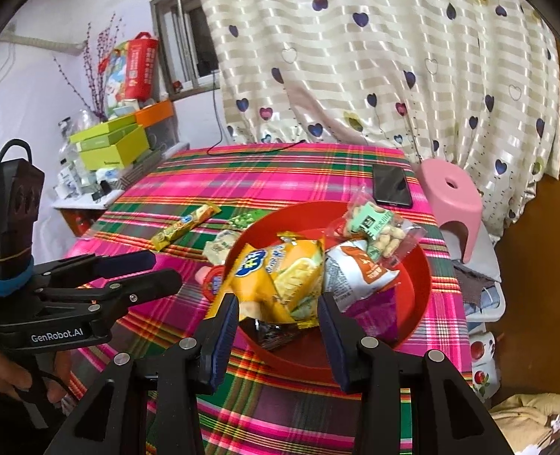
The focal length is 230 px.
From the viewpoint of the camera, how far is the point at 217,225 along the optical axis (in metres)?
0.379

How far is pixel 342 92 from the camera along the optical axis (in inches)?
22.92

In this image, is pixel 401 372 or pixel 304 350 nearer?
pixel 401 372

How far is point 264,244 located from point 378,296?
169 mm

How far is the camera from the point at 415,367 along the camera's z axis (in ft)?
0.202

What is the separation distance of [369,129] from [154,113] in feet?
2.554

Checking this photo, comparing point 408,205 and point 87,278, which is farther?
point 408,205

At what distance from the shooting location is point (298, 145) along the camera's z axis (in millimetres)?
645

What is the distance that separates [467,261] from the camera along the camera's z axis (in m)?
0.512

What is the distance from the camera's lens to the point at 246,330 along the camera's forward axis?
18.1 centimetres

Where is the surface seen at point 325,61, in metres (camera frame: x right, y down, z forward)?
(0.136, -0.492, 0.539)

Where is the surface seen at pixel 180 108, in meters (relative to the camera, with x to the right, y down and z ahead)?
(-0.423, -0.518, 0.828)

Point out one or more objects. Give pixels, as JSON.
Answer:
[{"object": "window", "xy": [188, 41]}]

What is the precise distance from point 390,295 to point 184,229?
0.326 metres

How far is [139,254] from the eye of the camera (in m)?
0.177

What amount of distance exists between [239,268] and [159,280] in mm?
73

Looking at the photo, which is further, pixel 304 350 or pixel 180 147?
pixel 180 147

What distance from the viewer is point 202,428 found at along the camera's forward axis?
5.59 inches
